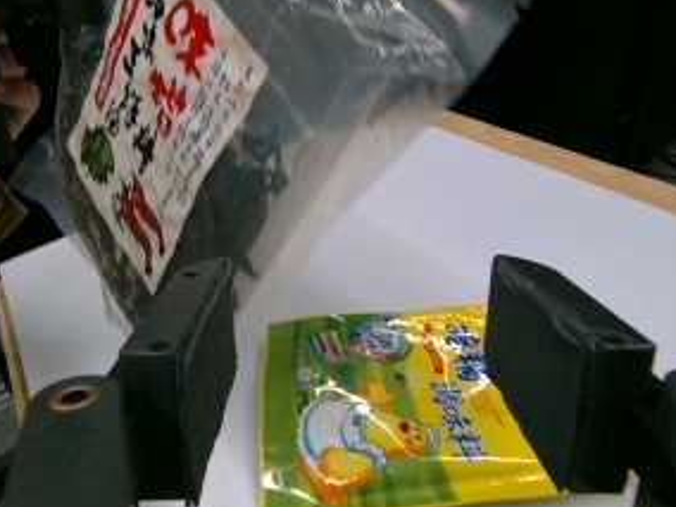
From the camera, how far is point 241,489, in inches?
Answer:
11.5
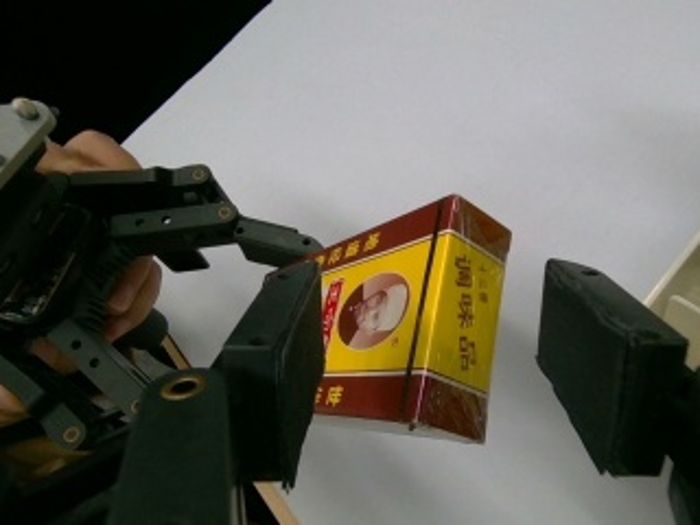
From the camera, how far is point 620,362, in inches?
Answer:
2.8
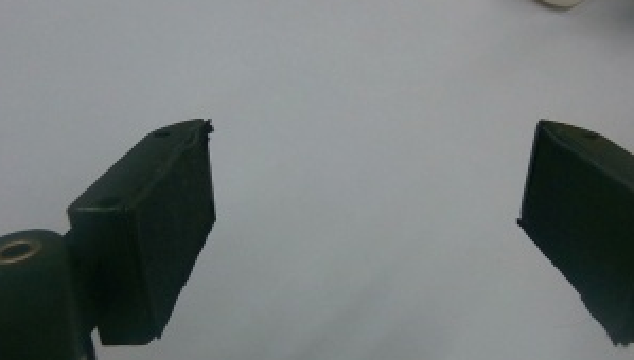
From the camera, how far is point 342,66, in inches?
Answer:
10.9
